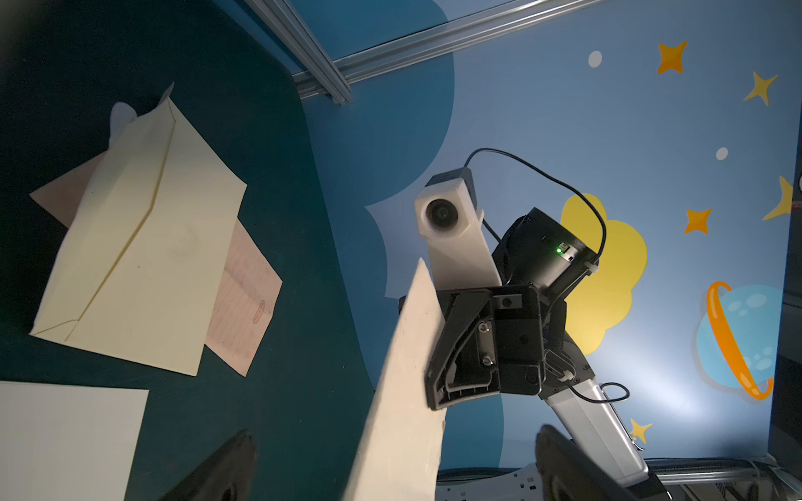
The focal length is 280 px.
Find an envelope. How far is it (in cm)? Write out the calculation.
Location: (143, 243)
Edge pixels: (113, 356), (177, 109)
Span in pixels = sqrt((177 - 113)^2 + (356 - 109)^2) = 255 px
True span: about 21.5 cm
Distance from the camera = focal length * true span / span in pixels = 280 * 21.5 / 255 = 23.6 cm
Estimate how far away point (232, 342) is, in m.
0.29
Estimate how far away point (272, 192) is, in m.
0.41
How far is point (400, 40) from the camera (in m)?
0.52
